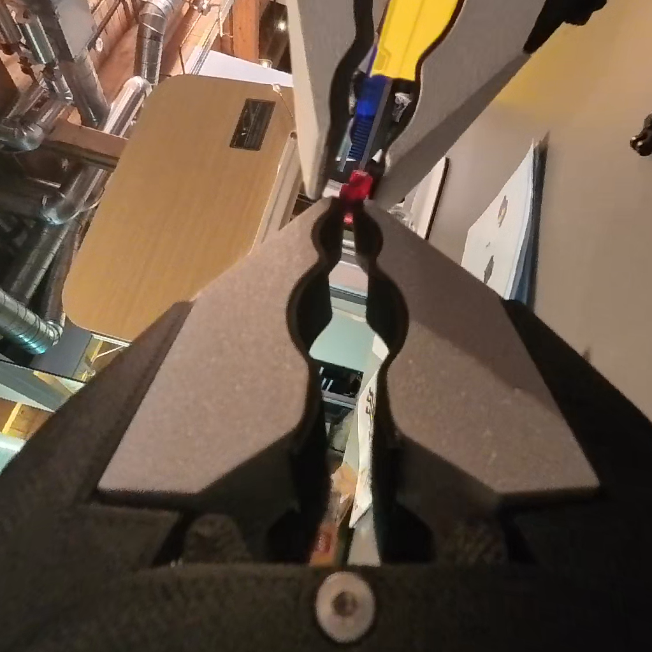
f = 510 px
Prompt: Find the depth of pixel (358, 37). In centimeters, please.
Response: Roughly 13cm.

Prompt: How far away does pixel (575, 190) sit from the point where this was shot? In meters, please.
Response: The depth is 0.21m.

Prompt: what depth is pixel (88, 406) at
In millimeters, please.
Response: I'd estimate 79mm.

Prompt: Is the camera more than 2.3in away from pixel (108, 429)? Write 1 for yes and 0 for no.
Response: 1

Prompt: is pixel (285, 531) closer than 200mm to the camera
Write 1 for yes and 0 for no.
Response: 0

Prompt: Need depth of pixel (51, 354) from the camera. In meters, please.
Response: 3.83m or so.

